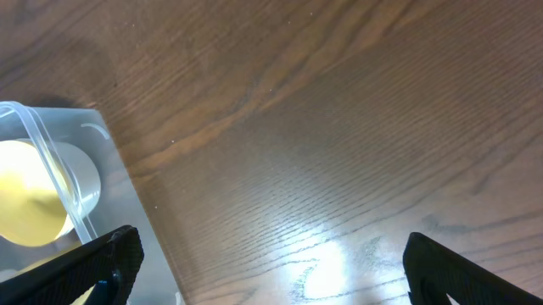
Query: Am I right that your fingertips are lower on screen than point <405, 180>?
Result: Yes.
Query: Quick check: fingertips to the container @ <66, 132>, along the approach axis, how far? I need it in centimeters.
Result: The along-axis distance from the fingertips to the container @ <66, 132> works out to 18.4 centimeters.
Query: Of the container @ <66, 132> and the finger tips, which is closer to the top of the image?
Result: The container @ <66, 132> is closer to the top edge than the finger tips.
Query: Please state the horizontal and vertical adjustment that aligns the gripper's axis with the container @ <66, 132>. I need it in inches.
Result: The sideways and vertical offset from the gripper's axis to the container @ <66, 132> is 8.0 inches to the left and 1.0 inches down.
